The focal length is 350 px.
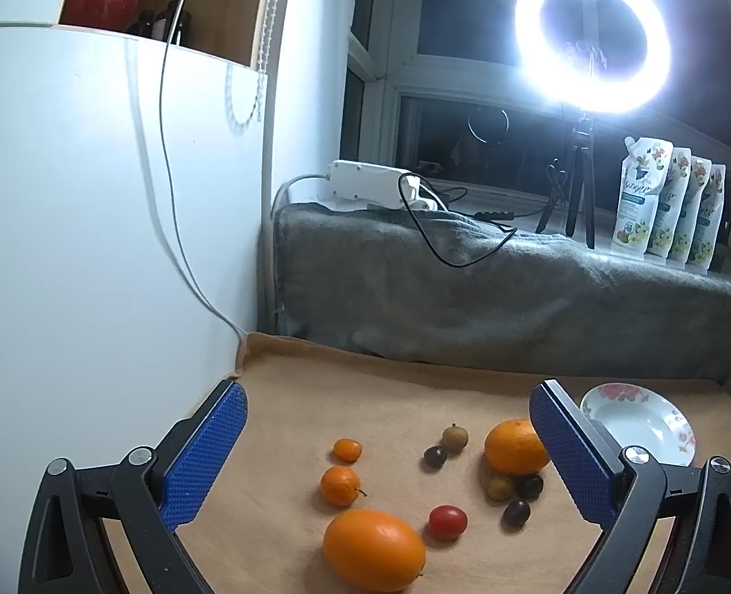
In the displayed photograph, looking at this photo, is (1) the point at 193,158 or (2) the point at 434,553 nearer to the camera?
(2) the point at 434,553

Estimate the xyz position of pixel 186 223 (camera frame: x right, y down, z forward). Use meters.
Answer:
(-0.178, -0.070, 0.302)

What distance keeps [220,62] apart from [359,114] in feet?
2.63

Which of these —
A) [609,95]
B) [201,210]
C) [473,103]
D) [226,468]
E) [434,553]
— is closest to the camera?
[434,553]

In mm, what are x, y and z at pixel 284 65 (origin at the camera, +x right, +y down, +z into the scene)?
(-115, -310, 379)

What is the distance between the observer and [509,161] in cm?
105.2

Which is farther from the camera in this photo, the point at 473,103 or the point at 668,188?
the point at 473,103

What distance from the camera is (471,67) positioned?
89.9cm

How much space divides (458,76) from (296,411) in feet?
3.53

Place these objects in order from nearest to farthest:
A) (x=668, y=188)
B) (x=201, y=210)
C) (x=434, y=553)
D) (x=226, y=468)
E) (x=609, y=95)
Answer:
(x=434, y=553), (x=226, y=468), (x=201, y=210), (x=609, y=95), (x=668, y=188)

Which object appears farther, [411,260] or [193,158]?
[411,260]

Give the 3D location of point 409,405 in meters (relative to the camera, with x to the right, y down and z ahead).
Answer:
(0.052, 0.130, 0.397)

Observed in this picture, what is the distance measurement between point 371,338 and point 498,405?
0.19 metres

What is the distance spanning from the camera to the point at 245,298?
0.44m

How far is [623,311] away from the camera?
367 millimetres

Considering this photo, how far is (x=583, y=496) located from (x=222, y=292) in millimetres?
398

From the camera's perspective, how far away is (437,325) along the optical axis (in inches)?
16.51

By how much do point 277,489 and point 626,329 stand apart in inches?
18.59

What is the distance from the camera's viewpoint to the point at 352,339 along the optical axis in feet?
1.53

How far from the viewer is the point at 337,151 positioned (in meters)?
0.68

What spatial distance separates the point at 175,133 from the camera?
253mm

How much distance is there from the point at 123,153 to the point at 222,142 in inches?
5.47

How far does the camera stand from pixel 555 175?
43.1 cm
